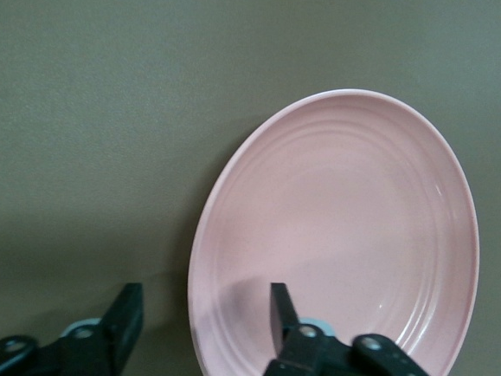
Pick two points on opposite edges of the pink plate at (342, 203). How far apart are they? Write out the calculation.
Real size ≈ 14.0 cm
Opposite edges: (332, 91), (333, 327)
Size in the image = sqrt((333 - 332)^2 + (327 - 91)^2) = 236 px
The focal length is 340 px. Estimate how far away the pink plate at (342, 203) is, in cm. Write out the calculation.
Depth = focal length * real size / size in the image = 340 * 14.0 / 236 = 20.2 cm
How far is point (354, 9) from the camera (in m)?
0.216
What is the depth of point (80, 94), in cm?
15.4
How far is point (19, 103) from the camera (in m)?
0.144
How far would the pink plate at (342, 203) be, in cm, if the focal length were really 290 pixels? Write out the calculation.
Depth = focal length * real size / size in the image = 290 * 14.0 / 236 = 17.2 cm
